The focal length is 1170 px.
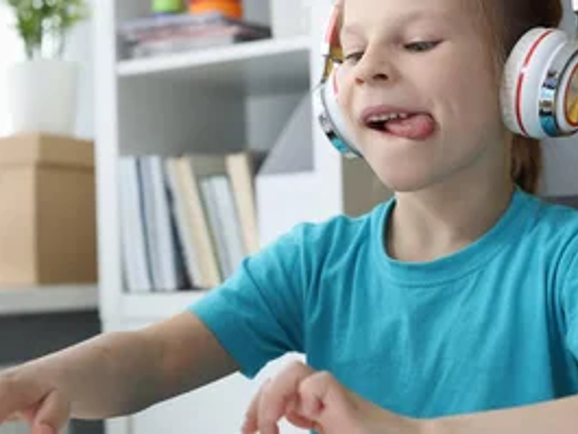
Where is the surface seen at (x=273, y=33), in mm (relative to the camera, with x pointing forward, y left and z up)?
(1944, 26, 303)

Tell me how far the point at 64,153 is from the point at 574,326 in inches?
53.6

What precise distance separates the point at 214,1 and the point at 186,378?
1.07 m

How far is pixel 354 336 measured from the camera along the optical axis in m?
1.08

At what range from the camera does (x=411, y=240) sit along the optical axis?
1.08 meters

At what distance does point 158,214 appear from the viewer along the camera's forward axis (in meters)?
2.03

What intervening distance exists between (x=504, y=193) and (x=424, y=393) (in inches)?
7.5

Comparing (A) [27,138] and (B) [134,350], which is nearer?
(B) [134,350]

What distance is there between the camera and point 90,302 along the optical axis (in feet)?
7.00

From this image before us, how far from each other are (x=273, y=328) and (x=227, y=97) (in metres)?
1.25

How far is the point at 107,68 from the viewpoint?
207cm

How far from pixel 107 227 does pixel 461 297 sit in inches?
44.9

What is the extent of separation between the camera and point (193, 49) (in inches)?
79.0

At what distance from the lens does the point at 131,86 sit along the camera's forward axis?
6.87 feet

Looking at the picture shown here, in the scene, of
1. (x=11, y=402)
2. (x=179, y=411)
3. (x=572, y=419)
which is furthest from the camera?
(x=179, y=411)

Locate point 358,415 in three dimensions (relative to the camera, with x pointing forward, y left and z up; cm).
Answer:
(64, -4, -11)

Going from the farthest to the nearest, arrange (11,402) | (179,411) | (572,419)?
(179,411) > (11,402) > (572,419)

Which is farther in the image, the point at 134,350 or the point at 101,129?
the point at 101,129

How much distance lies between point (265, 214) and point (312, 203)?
0.31 feet

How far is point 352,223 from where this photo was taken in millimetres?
1159

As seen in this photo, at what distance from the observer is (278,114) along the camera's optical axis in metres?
2.30

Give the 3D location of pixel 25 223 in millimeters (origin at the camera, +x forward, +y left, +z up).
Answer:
(2026, 464, -12)

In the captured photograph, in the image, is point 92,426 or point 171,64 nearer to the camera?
point 171,64
